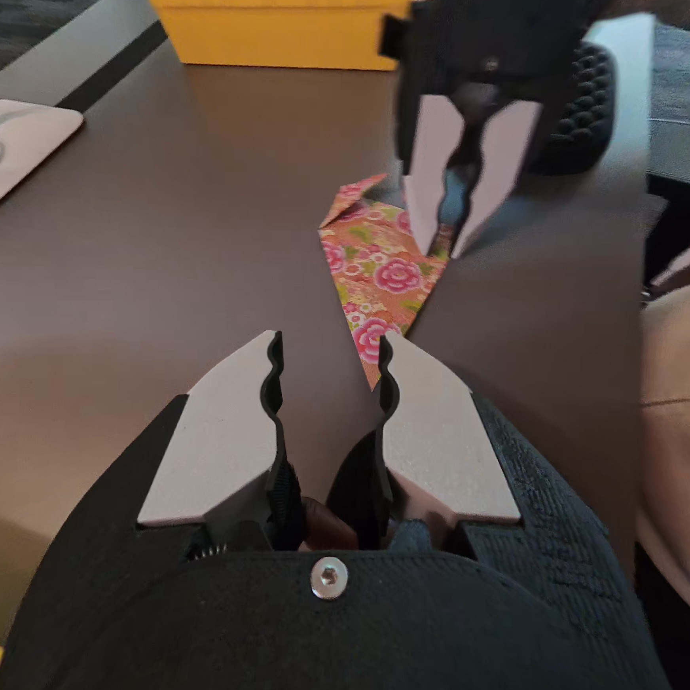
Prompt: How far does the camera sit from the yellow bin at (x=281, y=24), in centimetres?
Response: 34.7 cm

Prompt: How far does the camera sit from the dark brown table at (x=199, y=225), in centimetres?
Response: 27.5 cm

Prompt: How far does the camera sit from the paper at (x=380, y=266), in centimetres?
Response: 24.3 cm

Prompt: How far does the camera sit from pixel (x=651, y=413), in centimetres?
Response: 18.5 cm

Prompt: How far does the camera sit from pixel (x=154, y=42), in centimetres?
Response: 43.7 cm

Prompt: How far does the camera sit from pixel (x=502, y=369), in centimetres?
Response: 20.3 cm

